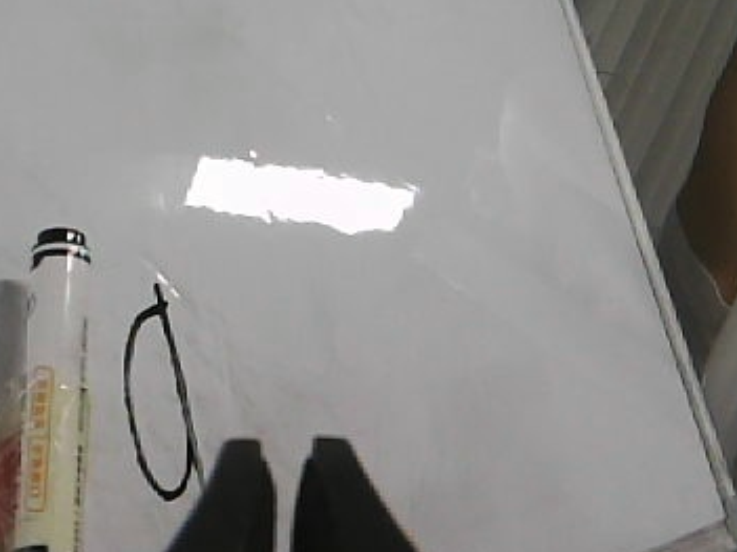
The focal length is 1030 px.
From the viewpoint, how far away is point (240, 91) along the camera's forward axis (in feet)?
1.22

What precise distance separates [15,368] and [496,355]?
10.60 inches

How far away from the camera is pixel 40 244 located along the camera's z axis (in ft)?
0.85

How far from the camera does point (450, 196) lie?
0.50m

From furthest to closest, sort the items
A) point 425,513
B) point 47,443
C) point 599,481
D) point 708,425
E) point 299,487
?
1. point 708,425
2. point 599,481
3. point 425,513
4. point 47,443
5. point 299,487

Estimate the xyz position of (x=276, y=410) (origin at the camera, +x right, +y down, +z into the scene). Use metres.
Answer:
(-0.029, 0.042, 0.328)

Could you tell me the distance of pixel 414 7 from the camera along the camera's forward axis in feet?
1.77

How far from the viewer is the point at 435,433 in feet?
1.34

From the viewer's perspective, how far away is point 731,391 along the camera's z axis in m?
0.70

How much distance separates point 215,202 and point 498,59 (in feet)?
1.04

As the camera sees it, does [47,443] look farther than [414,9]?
No

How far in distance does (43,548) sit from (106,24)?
16.9 cm

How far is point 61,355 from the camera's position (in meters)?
0.24

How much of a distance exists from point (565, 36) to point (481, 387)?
35.4 centimetres

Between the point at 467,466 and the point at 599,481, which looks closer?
the point at 467,466

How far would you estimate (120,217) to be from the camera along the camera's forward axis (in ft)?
0.98

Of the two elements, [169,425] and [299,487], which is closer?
[299,487]

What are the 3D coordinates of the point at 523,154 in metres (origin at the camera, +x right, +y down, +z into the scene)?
(0.088, -0.069, 0.593)

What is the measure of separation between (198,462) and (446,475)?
0.14m

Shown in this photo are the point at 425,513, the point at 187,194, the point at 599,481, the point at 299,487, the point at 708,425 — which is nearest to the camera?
the point at 299,487

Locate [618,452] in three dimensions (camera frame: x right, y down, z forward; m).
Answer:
(0.130, 0.092, 0.562)

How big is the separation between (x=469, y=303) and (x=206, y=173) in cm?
17.7

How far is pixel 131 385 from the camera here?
0.927 ft
